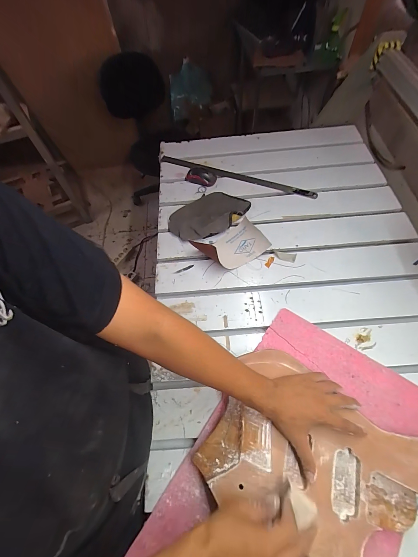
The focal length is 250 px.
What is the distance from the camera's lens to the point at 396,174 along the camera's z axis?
36.15 inches

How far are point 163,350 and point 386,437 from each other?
0.396 m

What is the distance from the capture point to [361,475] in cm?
39.9

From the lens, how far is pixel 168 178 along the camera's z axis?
2.699 feet

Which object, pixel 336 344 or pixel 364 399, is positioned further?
pixel 336 344

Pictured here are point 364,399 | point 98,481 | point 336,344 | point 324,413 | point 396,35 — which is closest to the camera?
point 98,481

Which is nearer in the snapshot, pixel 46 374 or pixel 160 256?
pixel 46 374

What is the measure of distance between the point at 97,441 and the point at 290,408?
286mm

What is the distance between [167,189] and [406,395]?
0.781m

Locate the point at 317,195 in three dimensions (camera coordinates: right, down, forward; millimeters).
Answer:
(320, -246, 752)

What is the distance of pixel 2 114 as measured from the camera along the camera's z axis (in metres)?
1.344

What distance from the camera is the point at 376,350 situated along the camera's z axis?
538 mm

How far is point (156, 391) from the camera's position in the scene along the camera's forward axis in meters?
0.525

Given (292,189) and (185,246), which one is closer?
(185,246)

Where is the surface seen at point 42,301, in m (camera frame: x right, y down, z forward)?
(-0.155, 0.021, 0.237)

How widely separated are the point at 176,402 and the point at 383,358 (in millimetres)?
440

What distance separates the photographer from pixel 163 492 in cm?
44.5

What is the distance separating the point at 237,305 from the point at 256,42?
1338 millimetres

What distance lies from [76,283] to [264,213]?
59.8 cm

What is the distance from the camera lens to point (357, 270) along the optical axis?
0.627 meters

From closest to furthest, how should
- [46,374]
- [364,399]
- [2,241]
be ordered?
[2,241]
[46,374]
[364,399]

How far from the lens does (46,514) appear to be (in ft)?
0.776

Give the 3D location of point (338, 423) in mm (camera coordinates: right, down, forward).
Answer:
(206, 231, 405)
